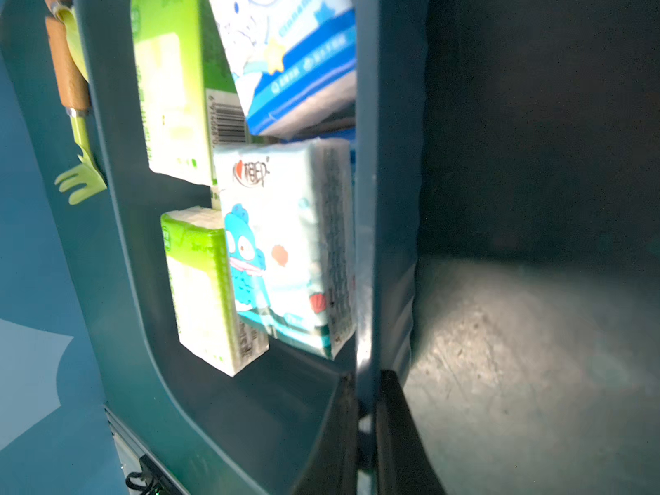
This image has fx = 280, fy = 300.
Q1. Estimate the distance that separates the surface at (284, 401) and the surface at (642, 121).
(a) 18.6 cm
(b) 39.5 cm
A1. (a)

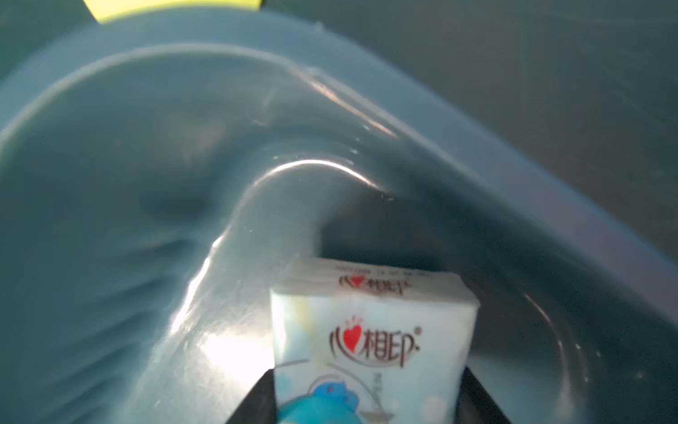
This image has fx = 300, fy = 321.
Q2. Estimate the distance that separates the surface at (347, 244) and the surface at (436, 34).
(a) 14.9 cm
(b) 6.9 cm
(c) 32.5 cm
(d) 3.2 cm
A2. (b)

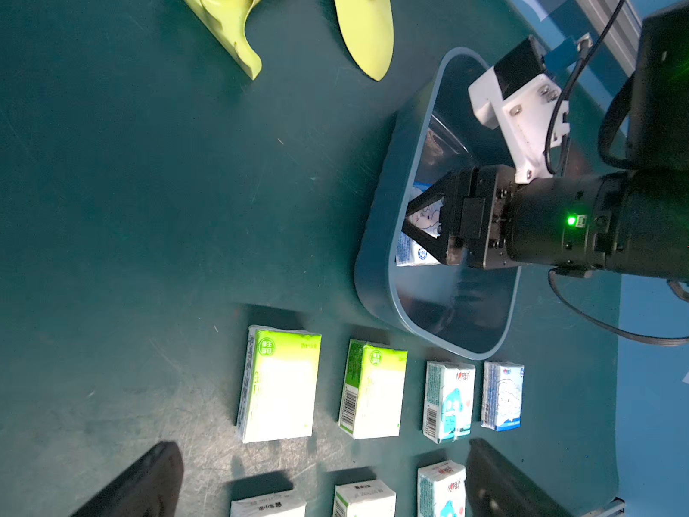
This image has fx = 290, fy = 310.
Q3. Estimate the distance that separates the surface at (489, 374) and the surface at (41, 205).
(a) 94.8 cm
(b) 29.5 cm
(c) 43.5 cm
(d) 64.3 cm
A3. (c)

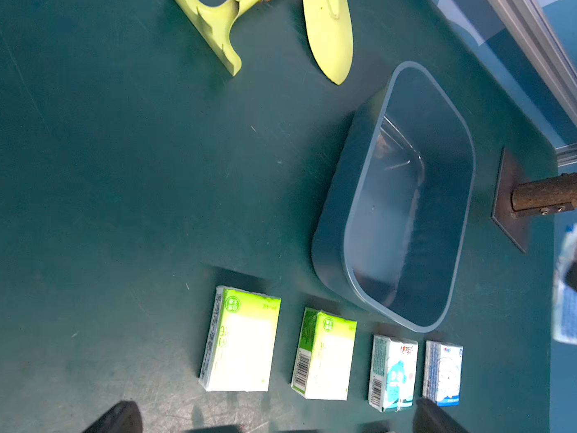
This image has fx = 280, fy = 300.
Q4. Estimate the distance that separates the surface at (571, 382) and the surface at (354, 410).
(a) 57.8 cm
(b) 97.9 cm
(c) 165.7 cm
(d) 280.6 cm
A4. (a)

